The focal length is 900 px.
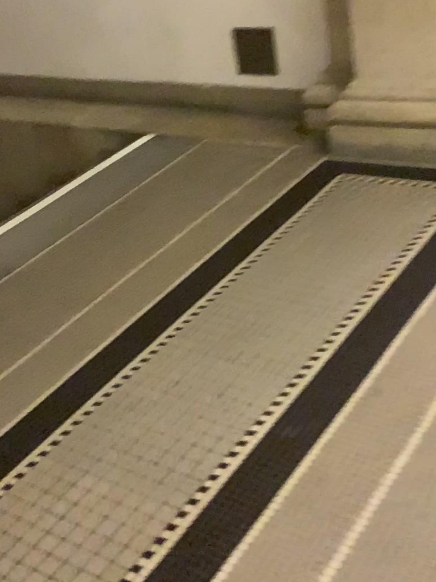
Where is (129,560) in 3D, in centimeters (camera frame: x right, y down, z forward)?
(-18, 53, 182)

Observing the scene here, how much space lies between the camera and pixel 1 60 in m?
4.79

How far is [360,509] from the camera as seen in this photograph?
1851 millimetres

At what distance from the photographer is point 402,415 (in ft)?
6.82

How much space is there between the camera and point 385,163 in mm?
3289

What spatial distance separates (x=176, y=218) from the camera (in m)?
3.17

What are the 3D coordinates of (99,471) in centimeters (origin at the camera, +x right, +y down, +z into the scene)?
(-27, 41, 208)

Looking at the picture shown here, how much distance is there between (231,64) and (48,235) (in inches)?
49.9

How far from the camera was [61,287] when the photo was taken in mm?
2877

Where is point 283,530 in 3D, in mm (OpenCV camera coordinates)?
(127, 469, 1830)

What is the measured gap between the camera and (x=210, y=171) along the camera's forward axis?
3498mm

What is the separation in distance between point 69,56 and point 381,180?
2.02 m

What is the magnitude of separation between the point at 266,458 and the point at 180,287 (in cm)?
83

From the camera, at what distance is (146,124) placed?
4181 mm

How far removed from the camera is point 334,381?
7.28 ft
